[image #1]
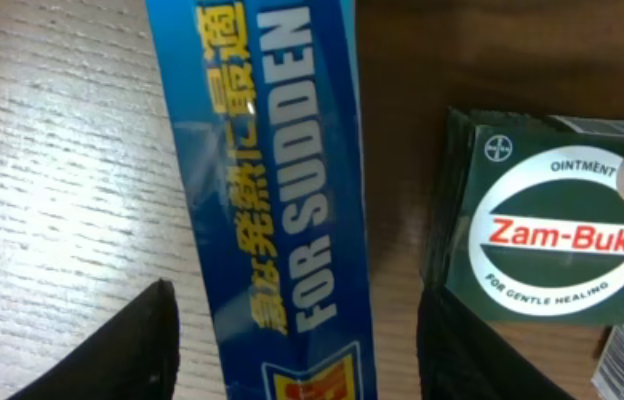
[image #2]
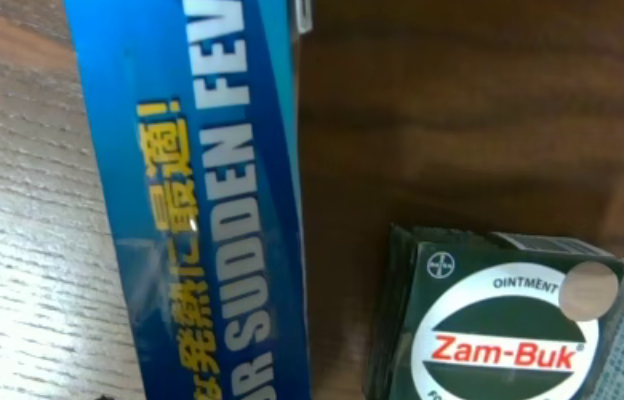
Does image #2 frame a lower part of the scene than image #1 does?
No.
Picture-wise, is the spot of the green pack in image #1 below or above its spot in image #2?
Above.
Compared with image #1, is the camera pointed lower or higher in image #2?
Higher.
